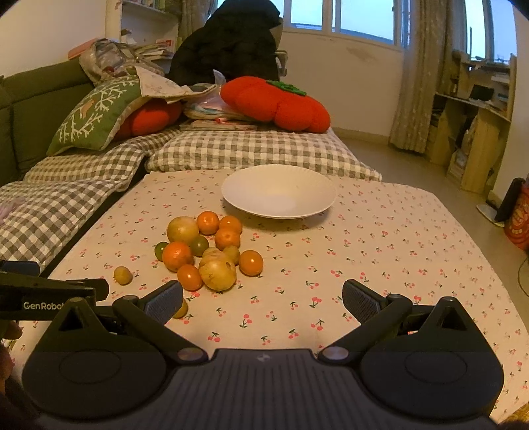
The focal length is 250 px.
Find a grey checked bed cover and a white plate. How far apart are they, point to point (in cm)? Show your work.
Grey checked bed cover: at (324, 154), depth ≈ 58.5 cm
White plate: at (280, 192), depth ≈ 49.4 cm
Offset in the image plane ≈ 16.1 cm
Depth offset = 58.5 - 49.4 = 9.1 cm
Straight-line distance = sqrt(offset in the image plane^2 + depth offset^2) = sqrt(16.1^2 + 9.1^2) = 18.5 cm
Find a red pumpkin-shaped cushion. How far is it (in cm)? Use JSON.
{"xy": [263, 100], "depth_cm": 62.1}
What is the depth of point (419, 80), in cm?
161.5
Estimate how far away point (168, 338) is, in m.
0.06
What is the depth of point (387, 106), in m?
2.02
